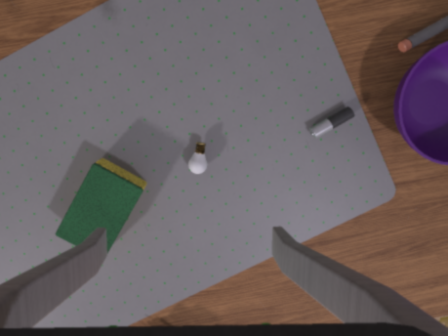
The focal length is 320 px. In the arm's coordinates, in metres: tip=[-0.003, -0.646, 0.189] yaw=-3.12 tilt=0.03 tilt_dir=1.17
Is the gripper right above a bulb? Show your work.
Bulb: pixel (198, 159)
Where the gripper would land: (192, 158)
Offset right in the picture: about 0.007 m
Offset up in the picture: about 0.000 m
Picture right, in the arm's axes = (cos(yaw), sin(yaw)) = (cos(-3.12), sin(-3.12)) = (-1.000, -0.022)
Picture up, in the arm's axes = (-sin(yaw), cos(yaw)) = (0.022, -1.000)
Move = offset right * picture right + offset up * picture up = 0.007 * (-1.000, -0.022) + 0.000 * (0.022, -1.000) = (-0.007, 0.000) m
Goal = tip + move = (-0.003, -0.646) + (-0.007, 0.000) = (-0.010, -0.646) m
Distance to move = sqrt((-0.007)^2 + 0.000^2) = 0.007 m
Lined up (within 0.02 m)? 0.007 < 0.02, so yes
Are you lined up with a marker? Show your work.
Marker: pixel (424, 34)
Where the gripper would land: (192, 158)
Offset right in the picture: about 0.258 m
Offset up in the picture: about 0.138 m
Picture right, in the arm's axes = (cos(yaw), sin(yaw)) = (cos(-3.12), sin(-3.12)) = (-1.000, -0.022)
Picture up, in the arm's axes = (-sin(yaw), cos(yaw)) = (0.022, -1.000)
Move = offset right * picture right + offset up * picture up = 0.258 * (-1.000, -0.022) + 0.138 * (0.022, -1.000) = (-0.255, -0.144) m
Goal = tip + move = (-0.003, -0.646) + (-0.255, -0.144) = (-0.258, -0.790) m
Distance to move = sqrt((-0.255)^2 + (-0.144)^2) = 0.293 m
Lined up (within 0.02 m)? 0.293 >= 0.02, so no
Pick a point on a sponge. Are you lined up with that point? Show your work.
Sponge: pixel (101, 203)
Where the gripper would land: (192, 158)
Offset right in the picture: about -0.101 m
Offset up in the picture: about -0.047 m
Picture right, in the arm's axes = (cos(yaw), sin(yaw)) = (cos(-3.12), sin(-3.12)) = (-1.000, -0.022)
Picture up, in the arm's axes = (-sin(yaw), cos(yaw)) = (0.022, -1.000)
Move = offset right * picture right + offset up * picture up = -0.101 * (-1.000, -0.022) + (-0.047) * (0.022, -1.000) = (0.100, 0.049) m
Goal = tip + move = (-0.003, -0.646) + (0.100, 0.049) = (0.097, -0.597) m
Distance to move = sqrt(0.100^2 + 0.049^2) = 0.111 m
Lined up (within 0.02 m)? 0.111 >= 0.02, so no
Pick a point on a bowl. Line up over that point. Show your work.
Bowl: pixel (425, 105)
Where the gripper would land: (192, 158)
Offset right in the picture: about 0.273 m
Offset up in the picture: about 0.060 m
Picture right, in the arm's axes = (cos(yaw), sin(yaw)) = (cos(-3.12), sin(-3.12)) = (-1.000, -0.022)
Picture up, in the arm's axes = (-sin(yaw), cos(yaw)) = (0.022, -1.000)
Move = offset right * picture right + offset up * picture up = 0.273 * (-1.000, -0.022) + 0.060 * (0.022, -1.000) = (-0.272, -0.066) m
Goal = tip + move = (-0.003, -0.646) + (-0.272, -0.066) = (-0.275, -0.712) m
Distance to move = sqrt((-0.272)^2 + (-0.066)^2) = 0.280 m
Lined up before moving (within 0.02 m)? 0.280 >= 0.02, so no
